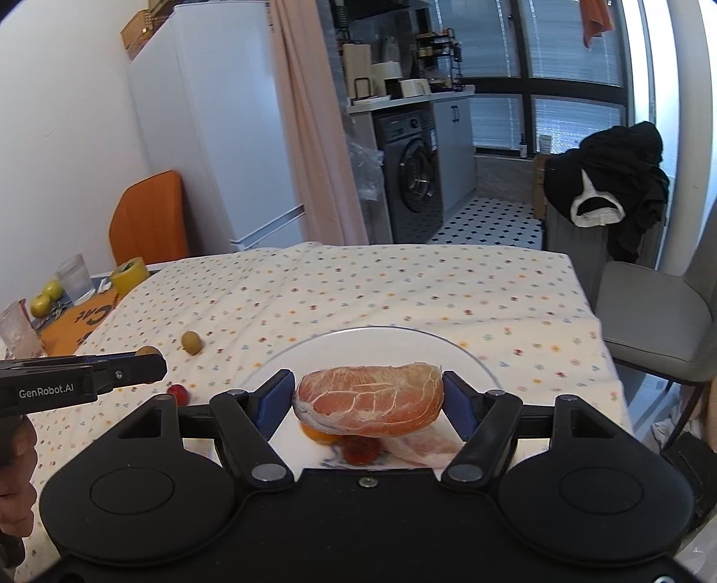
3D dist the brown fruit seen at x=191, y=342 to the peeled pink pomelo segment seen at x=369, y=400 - 30.5 centimeters.
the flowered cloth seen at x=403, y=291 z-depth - 38.8 centimeters.
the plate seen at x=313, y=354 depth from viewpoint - 27.5 centimeters.
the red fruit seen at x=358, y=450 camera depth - 20.9 centimeters.
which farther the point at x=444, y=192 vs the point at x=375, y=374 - The point at x=444, y=192.
